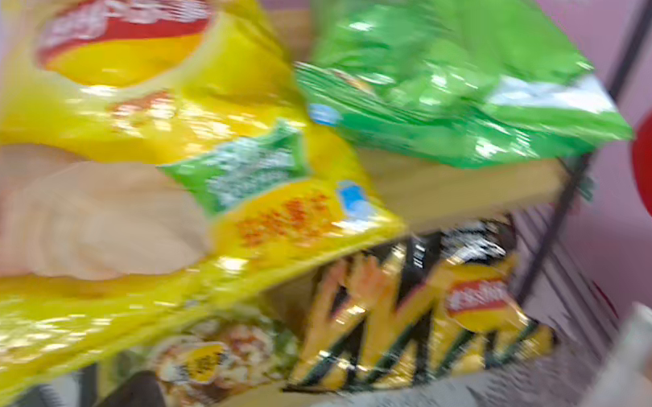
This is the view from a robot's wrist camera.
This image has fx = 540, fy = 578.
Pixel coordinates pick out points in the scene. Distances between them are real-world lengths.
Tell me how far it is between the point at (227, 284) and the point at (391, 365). Around 16.6 cm.
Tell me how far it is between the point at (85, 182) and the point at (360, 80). Around 11.7 cm.
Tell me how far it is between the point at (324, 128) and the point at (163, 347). Around 18.4 cm.
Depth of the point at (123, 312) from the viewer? 22.5 cm from the camera.
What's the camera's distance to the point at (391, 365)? 36.3 cm.
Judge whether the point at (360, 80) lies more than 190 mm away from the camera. yes
